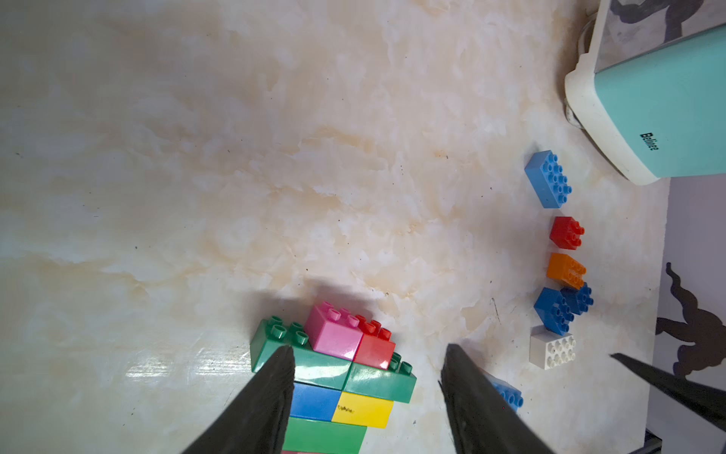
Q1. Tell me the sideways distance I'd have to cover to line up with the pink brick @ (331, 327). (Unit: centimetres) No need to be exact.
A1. left: 2 centimetres

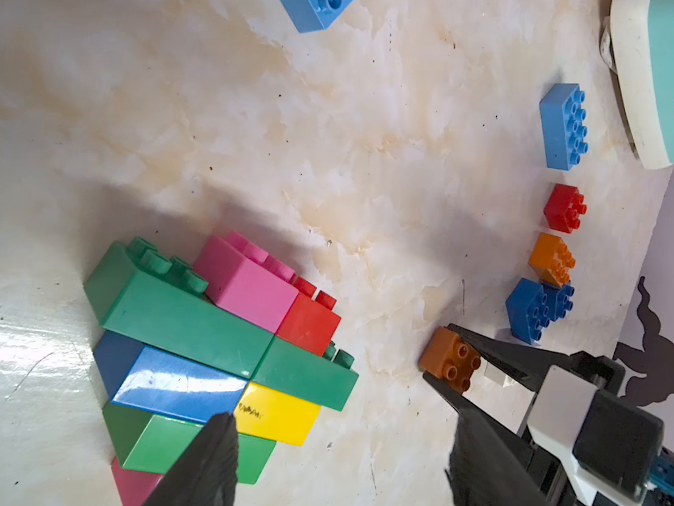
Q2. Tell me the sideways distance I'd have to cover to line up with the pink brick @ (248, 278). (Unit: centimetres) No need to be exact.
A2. left: 3 centimetres

